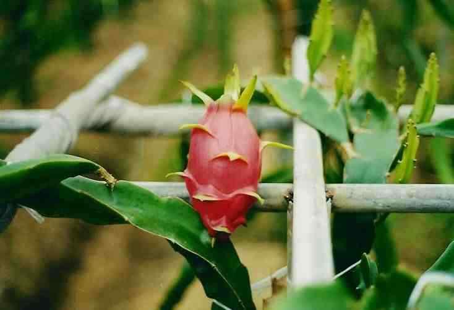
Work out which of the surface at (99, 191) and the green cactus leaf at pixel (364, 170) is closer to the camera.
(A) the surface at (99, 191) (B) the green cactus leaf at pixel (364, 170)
(A) the surface at (99, 191)

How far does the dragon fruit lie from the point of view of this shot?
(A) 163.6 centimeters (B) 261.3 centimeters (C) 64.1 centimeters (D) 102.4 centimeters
(C) 64.1 centimeters

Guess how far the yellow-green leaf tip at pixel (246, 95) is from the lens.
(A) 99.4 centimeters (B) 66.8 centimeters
(B) 66.8 centimeters

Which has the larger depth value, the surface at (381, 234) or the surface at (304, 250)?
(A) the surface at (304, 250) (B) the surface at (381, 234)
(B) the surface at (381, 234)

